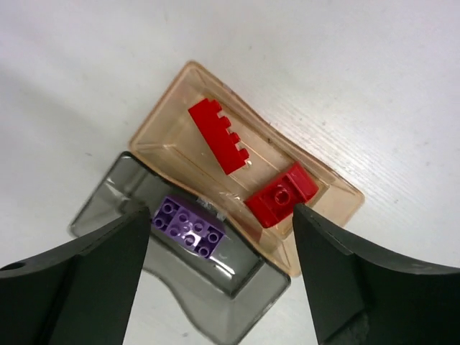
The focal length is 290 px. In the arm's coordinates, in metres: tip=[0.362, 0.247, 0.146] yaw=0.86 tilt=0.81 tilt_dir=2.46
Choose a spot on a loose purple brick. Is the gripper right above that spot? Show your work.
Loose purple brick: pixel (188, 227)
Where the gripper would land: (230, 186)
Gap right in the image ≈ -0.037 m
Gap up in the image ≈ -0.034 m
Image right, in the arm's axes = (cos(yaw), sin(yaw)) = (cos(0.86), sin(0.86)) = (0.652, 0.758)
Image up, in the arm's axes = (-sin(yaw), cos(yaw)) = (-0.758, 0.652)
Move = gap right * image right + gap up * image up = -0.037 * (0.652, 0.758) + (-0.034) * (-0.758, 0.652) = (0.002, -0.050) m
Target = tip + move = (0.362, 0.247) + (0.002, -0.050) = (0.364, 0.197) m
Distance to move = sqrt(0.002^2 + (-0.050)^2) = 0.050 m
Lined up (within 0.02 m)? 0.050 >= 0.02, so no
